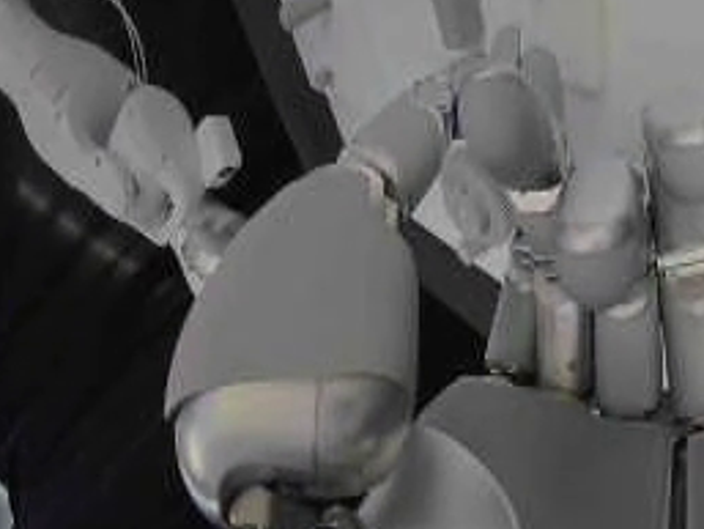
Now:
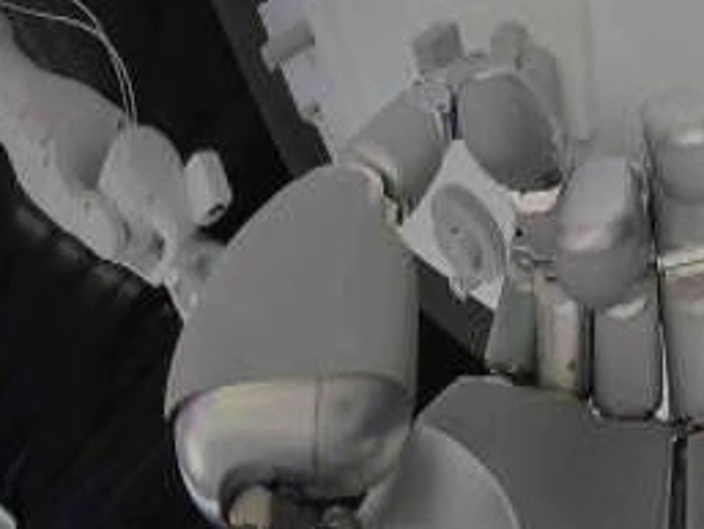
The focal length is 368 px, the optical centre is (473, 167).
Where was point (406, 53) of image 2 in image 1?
[426, 10]
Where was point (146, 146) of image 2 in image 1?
[158, 108]
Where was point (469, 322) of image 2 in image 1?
[476, 297]
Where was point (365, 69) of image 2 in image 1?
[381, 33]
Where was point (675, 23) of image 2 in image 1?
out of view
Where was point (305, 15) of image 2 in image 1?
out of view
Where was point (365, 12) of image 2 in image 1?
out of view
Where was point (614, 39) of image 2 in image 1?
out of view
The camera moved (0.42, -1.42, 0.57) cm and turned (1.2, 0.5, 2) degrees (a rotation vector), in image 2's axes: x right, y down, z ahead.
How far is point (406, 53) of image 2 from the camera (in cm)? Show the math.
Match in image 1: (426, 10)
Lens distortion: too large to triangulate
Depth ≈ 18.8 cm
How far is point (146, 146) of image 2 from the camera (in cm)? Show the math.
Match in image 1: (158, 108)
Lens distortion: too large to triangulate
Depth ≈ 27.2 cm
